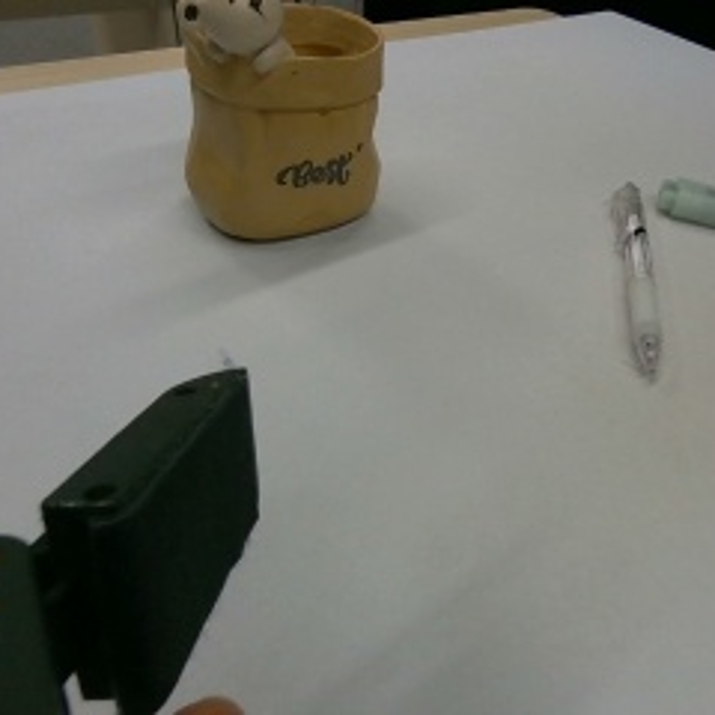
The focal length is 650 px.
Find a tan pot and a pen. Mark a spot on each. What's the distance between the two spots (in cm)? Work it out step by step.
Tan pot: pixel (281, 171), depth ≈ 25.6 cm
Pen: pixel (630, 210), depth ≈ 33.7 cm
Offset across the image ≈ 16.2 cm
Depth offset = 33.7 − 25.6 = 8.1 cm
Straight-line distance = √(offset across the image² + depth offset²) = √(16.2² + 8.1²) = 18.1 cm
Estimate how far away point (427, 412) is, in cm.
21.6
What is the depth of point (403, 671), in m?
0.15
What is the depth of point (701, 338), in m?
0.27
